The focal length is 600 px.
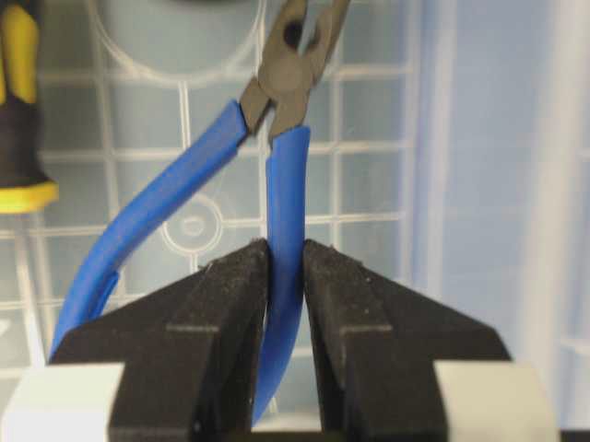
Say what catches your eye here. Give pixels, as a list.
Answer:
- nipper (276, 175)

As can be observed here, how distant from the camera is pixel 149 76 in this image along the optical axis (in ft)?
0.688

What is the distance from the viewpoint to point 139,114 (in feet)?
0.693

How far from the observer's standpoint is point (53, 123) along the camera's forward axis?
212 mm
